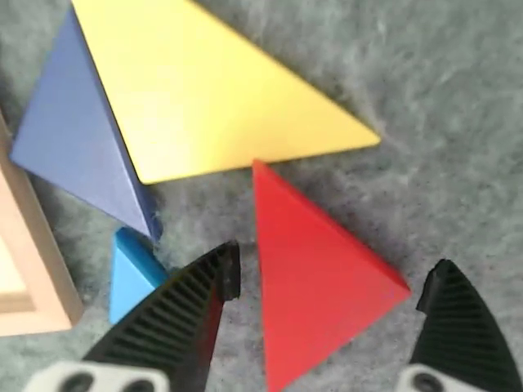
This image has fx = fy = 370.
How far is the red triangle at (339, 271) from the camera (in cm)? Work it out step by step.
True size ≈ 4.8 cm
Edge pixels: (260, 276), (394, 268)
Size in pixels = √((394 - 260)² + (276 - 268)²) = 134 px
Depth = focal length × true size / size in pixels = 370 × 4.8 / 134 = 13.3 cm
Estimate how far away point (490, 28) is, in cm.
10.3
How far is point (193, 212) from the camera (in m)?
0.127
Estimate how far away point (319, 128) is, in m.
0.109
